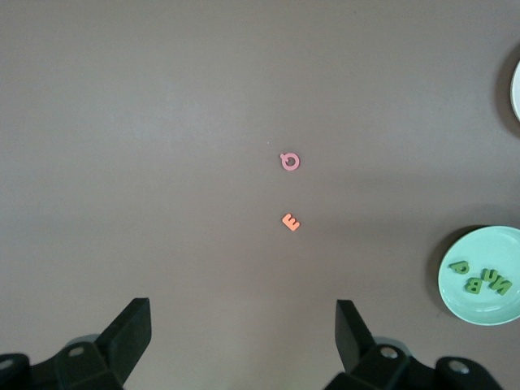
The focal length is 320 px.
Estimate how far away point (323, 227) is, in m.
0.618
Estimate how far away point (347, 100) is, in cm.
57.6
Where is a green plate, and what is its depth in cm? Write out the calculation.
Location: (488, 301)
Endpoints: (478, 229), (478, 324)
Size in the image = 324 - 229 = 95 px
Actual size ≈ 19.0 cm
Distance from the camera = focal length × actual size / size in the image = 320 × 19.0 / 95 = 64.0 cm
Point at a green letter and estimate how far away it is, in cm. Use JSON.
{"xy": [461, 267], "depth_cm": 60.6}
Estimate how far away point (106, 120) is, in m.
0.605
